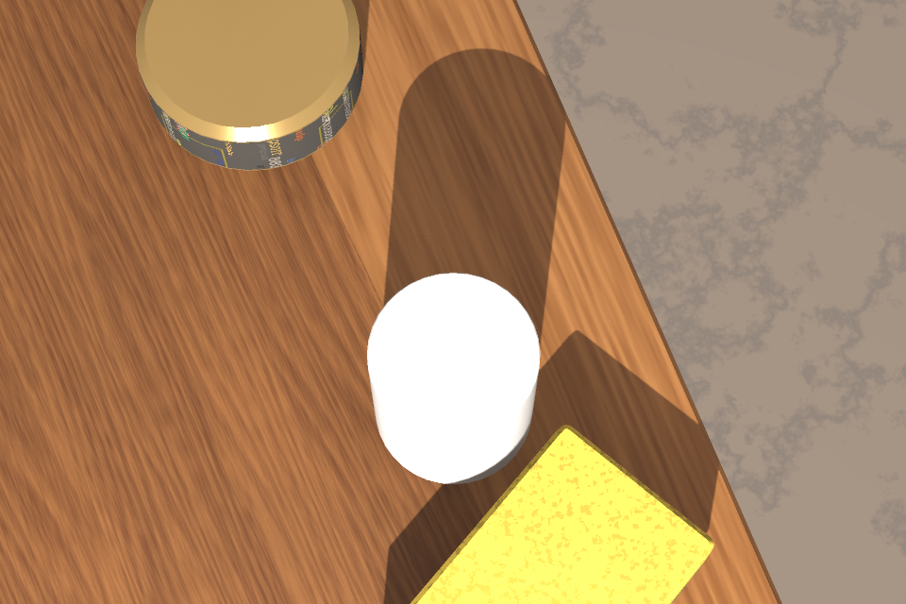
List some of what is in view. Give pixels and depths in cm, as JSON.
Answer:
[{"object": "cylinder", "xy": [453, 377], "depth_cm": 61.6}]

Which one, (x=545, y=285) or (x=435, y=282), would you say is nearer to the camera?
(x=435, y=282)

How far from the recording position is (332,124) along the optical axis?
2.305ft

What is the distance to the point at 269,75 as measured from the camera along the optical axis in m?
0.688

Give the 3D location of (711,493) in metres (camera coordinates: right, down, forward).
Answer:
(0.094, 0.070, 0.672)

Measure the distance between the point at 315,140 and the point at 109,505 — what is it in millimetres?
157

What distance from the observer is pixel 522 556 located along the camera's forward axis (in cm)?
63.5

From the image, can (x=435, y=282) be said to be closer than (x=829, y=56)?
Yes

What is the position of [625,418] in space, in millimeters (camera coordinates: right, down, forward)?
(64, 43, 681)

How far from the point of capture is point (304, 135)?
0.693 meters

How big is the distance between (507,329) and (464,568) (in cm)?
8.4

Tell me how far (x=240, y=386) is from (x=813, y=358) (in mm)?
908

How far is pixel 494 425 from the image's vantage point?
2.004ft

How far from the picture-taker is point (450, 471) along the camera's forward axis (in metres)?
0.654

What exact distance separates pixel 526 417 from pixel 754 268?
0.927 meters

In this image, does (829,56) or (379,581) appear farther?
(829,56)

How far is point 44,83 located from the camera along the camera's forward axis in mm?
726

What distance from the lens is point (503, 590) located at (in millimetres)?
631
